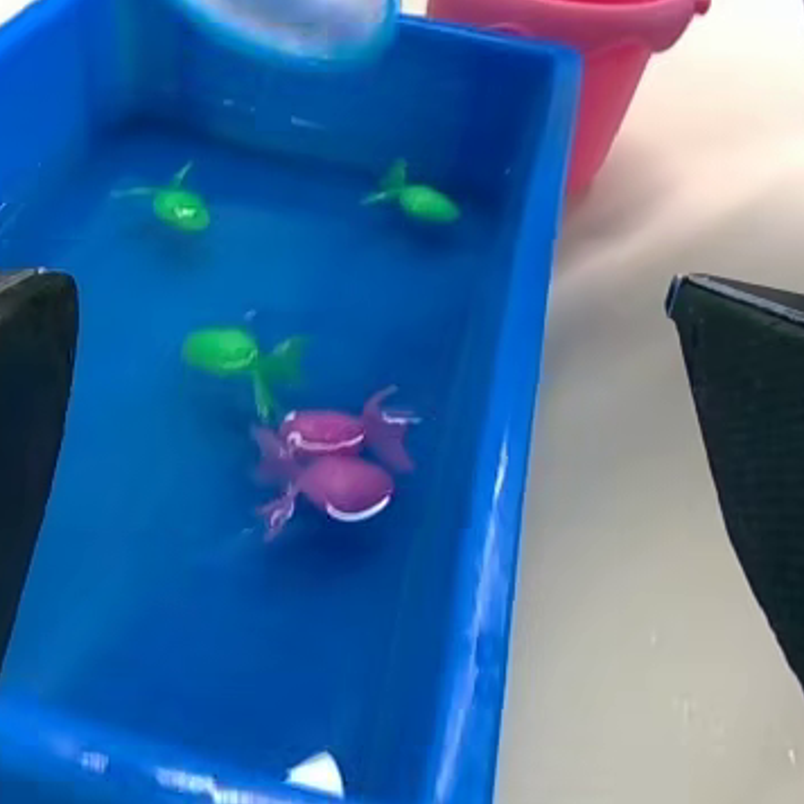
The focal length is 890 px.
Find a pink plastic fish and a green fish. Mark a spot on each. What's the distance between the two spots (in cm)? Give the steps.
Pink plastic fish: at (315, 432), depth ≈ 24.2 cm
Green fish: at (425, 202), depth ≈ 33.4 cm
Difference across the image ≈ 8.8 cm
Depth difference = 33.4 − 24.2 = 9.2 cm
Total distance = √(difference across the image² + depth difference²) = √(8.8² + 9.2²) = 12.7 cm
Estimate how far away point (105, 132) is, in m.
0.36
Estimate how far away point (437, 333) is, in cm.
29.0
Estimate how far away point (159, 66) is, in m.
0.35
